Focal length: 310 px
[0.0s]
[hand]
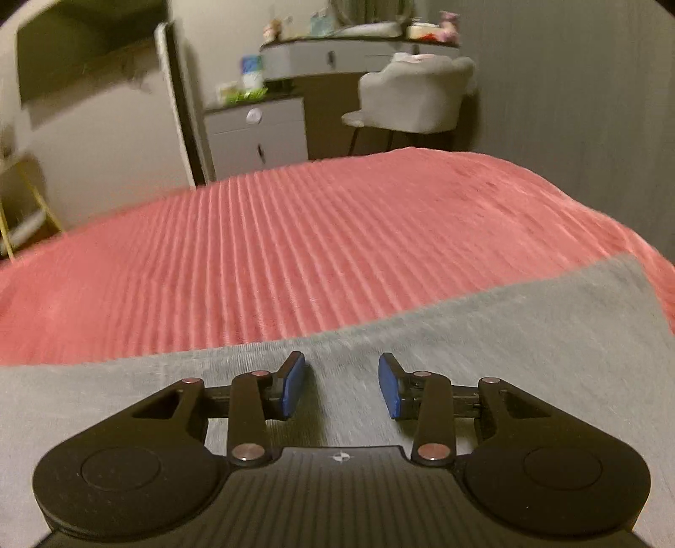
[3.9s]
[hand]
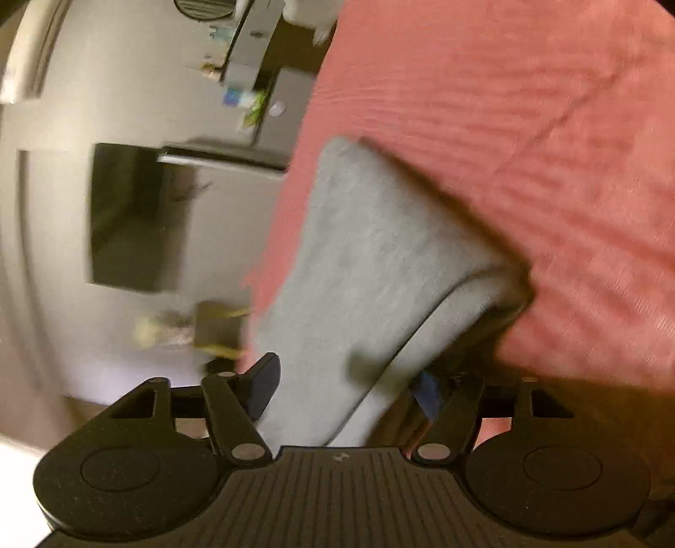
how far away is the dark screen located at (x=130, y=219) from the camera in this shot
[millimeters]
1674 millimeters.

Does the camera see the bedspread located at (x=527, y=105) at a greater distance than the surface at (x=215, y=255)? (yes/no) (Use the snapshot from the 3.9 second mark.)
No.

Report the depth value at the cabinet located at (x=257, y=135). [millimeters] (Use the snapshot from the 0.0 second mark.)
1203 millimeters.

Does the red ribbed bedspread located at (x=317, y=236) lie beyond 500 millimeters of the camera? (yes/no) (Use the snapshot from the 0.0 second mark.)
No.

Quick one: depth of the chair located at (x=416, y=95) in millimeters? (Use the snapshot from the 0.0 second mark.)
1060 millimeters.

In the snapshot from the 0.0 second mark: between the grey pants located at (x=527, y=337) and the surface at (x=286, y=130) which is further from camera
The surface at (x=286, y=130).

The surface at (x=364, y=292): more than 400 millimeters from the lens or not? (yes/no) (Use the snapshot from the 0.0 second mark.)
No.

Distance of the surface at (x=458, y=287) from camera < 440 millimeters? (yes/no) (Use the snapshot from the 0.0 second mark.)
Yes.

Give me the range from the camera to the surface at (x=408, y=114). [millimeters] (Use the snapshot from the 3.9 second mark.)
226 millimeters.

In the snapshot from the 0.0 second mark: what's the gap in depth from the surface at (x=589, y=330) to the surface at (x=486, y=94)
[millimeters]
955 millimeters.

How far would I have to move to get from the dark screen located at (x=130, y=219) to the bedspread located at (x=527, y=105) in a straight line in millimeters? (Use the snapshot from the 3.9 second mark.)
2129 millimeters.

